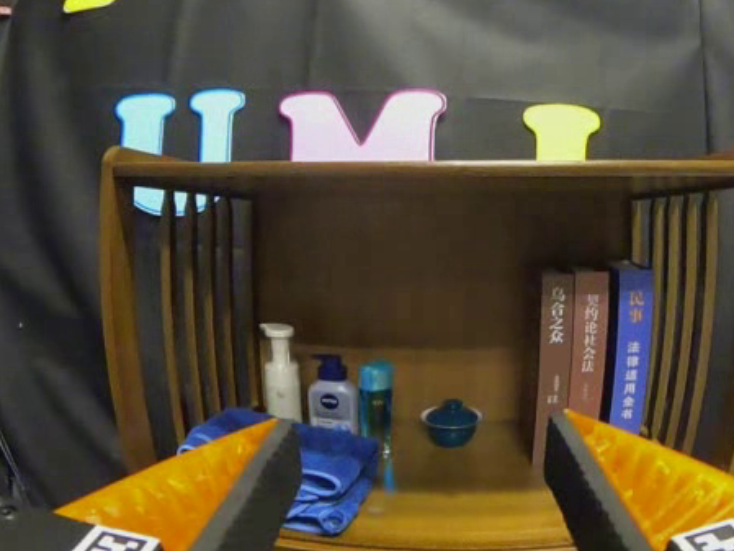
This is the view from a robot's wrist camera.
**Question:** So how far away from us is the spot at 437,115 in this picture? Answer in centimeters.
**Answer:** 102.3 cm.

**Question:** How far is the spot at 437,115 from the spot at 682,448? Answer in centimeters.
**Answer:** 83.2 cm.

**Question:** What's the depth of the spot at 353,445 in this frame? Answer in centimeters.
**Answer:** 55.4 cm.

**Question:** Say which is more distant from the camera: the wooden cabinet at 435,322 or the spot at 682,448.
**Answer:** The wooden cabinet at 435,322.

